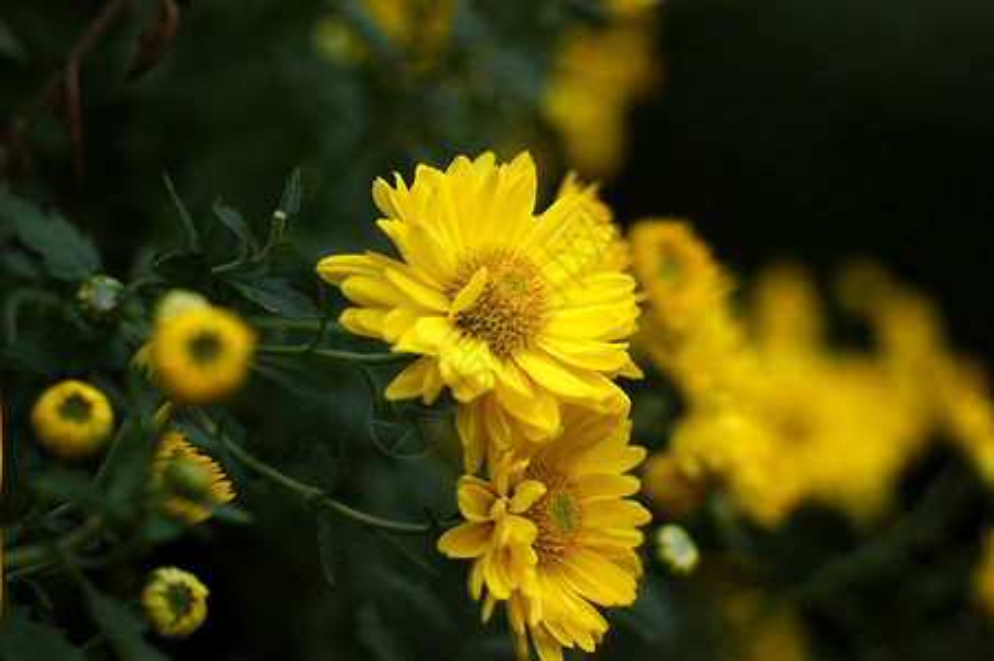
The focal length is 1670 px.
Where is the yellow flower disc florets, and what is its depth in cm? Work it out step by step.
Location: (499, 298)
Endpoints: (472, 252), (525, 344)
Size in pixels = √((525 − 472)² + (344 − 252)²) = 106 px
True size ≈ 1.7 cm
Depth = focal length × true size ÷ size in pixels = 1670 × 1.7 ÷ 106 = 26.8 cm
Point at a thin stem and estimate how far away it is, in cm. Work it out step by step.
Location: (311, 490)
Endpoints: (188, 410), (433, 534)
Size in pixels = √((433 − 188)² + (534 − 410)²) = 275 px
True size ≈ 4.2 cm
Depth = focal length × true size ÷ size in pixels = 1670 × 4.2 ÷ 275 = 25.5 cm
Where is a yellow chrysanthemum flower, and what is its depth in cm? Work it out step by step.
Location: (492, 300)
Endpoints: (373, 186), (624, 410)
Size in pixels = √((624 − 373)² + (410 − 186)²) = 336 px
True size ≈ 5.2 cm
Depth = focal length × true size ÷ size in pixels = 1670 × 5.2 ÷ 336 = 25.8 cm
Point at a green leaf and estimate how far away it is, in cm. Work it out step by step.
Location: (274, 296)
Endpoints: (228, 278), (320, 316)
Size in pixels = √((320 − 228)² + (316 − 278)²) = 100 px
True size ≈ 1.5 cm
Depth = focal length × true size ÷ size in pixels = 1670 × 1.5 ÷ 100 = 25.1 cm
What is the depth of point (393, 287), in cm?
25.1
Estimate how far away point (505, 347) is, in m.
0.263
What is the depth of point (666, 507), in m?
0.325
